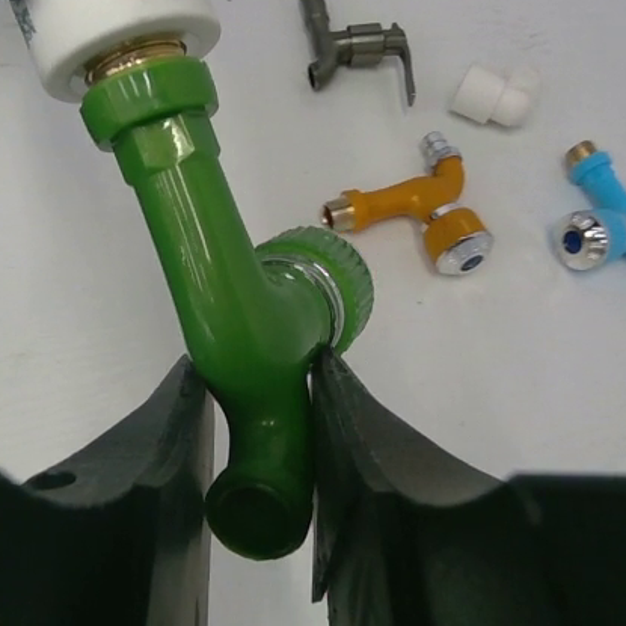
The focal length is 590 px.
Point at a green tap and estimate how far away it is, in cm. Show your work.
Position in the image: (260, 309)
Endpoints: (182, 56), (313, 477)
Size in pixels = sqrt((313 - 182)^2 + (477 - 56)^2) = 441 px
Actual size ≈ 8.6 cm
Depth = focal length * actual size / size in pixels = 590 * 8.6 / 441 = 11.5 cm
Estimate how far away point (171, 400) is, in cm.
10.8
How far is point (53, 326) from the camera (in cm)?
33.4
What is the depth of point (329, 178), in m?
0.402
